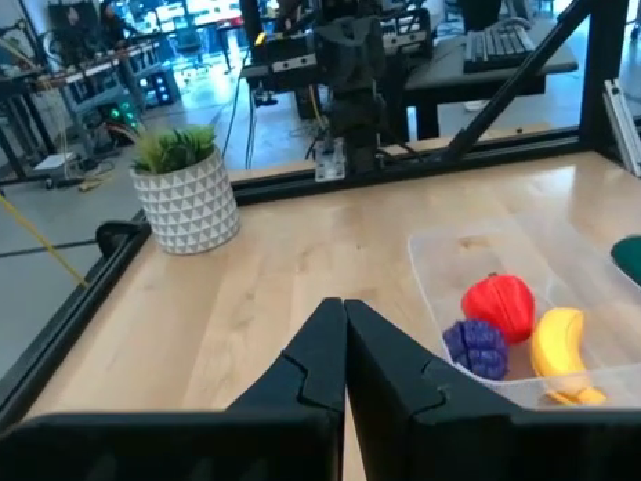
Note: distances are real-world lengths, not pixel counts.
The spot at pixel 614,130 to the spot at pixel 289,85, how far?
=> Approximately 481 mm.
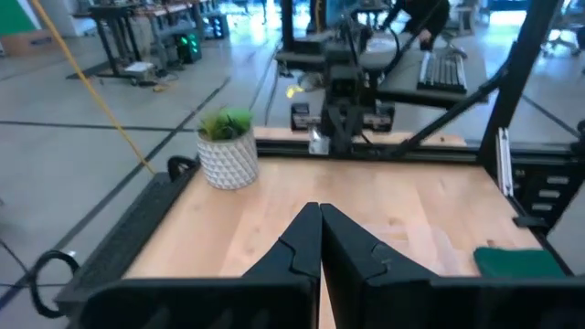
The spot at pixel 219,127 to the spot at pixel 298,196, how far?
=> Approximately 225 mm.
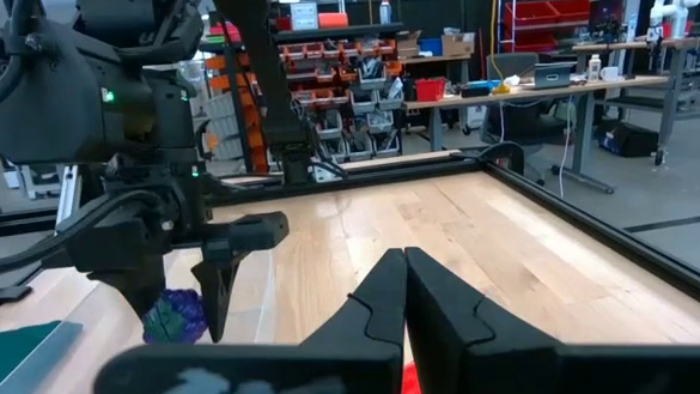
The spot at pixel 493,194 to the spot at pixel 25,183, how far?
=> Approximately 3331 mm.
